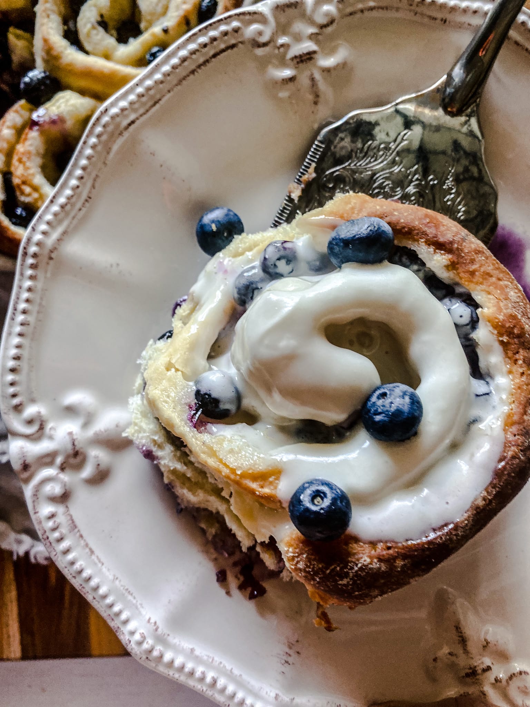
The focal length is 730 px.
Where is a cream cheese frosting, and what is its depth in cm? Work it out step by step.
Location: (341, 386)
Edges: (202, 275), (482, 488)
Span in the image = √((482 - 202)² + (488 - 275)²) = 352 px
Physical span ≈ 7.6 cm
Depth = focal length · physical span / span in the image = 730 · 7.6 / 352 = 15.8 cm
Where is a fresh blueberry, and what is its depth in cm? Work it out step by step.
Location: (360, 242)
Edges: (328, 249), (393, 234)
Span in the image = √((393 - 328)² + (249 - 234)²) = 67 px
Physical span ≈ 1.5 cm
Depth = focal length · physical span / span in the image = 730 · 1.5 / 67 = 16.3 cm
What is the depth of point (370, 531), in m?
0.16
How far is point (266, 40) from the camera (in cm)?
19.6
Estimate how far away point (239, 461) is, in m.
0.16
